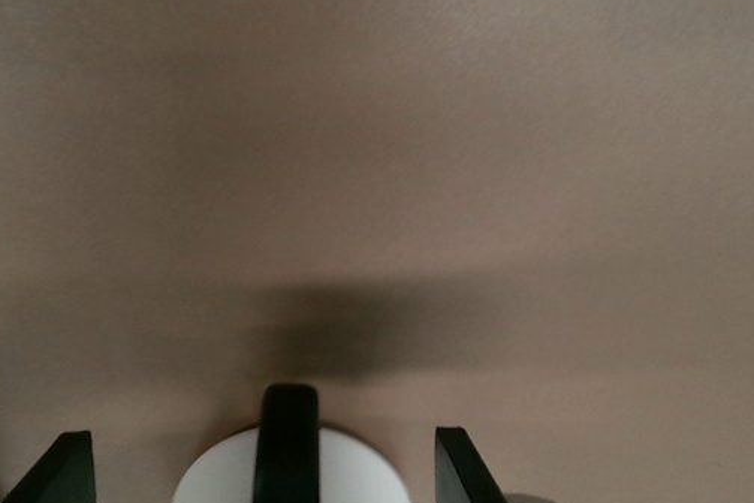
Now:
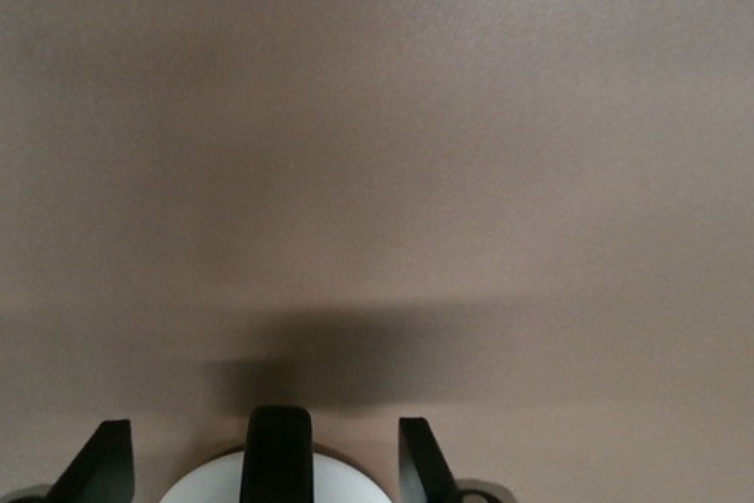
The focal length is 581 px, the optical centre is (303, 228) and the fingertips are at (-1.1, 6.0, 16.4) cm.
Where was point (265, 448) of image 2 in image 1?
[276, 431]
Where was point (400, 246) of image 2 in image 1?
[409, 225]
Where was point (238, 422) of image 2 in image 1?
[256, 398]
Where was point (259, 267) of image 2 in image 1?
[271, 245]
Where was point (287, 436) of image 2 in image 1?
[297, 419]
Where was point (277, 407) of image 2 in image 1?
[288, 386]
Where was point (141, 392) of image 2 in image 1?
[161, 363]
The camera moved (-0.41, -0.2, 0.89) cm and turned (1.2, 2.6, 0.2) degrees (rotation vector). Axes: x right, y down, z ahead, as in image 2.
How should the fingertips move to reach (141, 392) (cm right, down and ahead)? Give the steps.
Match in image 1: (161, 363)
Lens distortion: small
Without the rotation = (161, 363) rotated by (-1.2, -2.6, -0.2) degrees = (132, 378)
Disparity in y = 378 - 392 = -14 px
Pixels from centre = 378 - 228 = 150 px
Depth = (focal length × move down - pixels from centre × move ahead) / disparity = (581 × (-0.2) - 150 × 0.89) / (-14) = (-116.2 - 133.5) / (-14) = -249.7 / (-14) = 17.8 cm
Right of the camera = (x - centre x) × depth / focal length = (141 - 303) × 17.8 / 581 = -5.0 cm
Down from the camera = (y - centre y) × depth / focal length = (392 - 228) × 17.8 / 581 = 5.0 cm
Offset = (right, down, depth) - fingertips = (-5.0, 5.0, 17.8) - (-1.1, 6.0, 16.4) = (-3.9, -1.0, 1.4) cm
Between the fingers? no
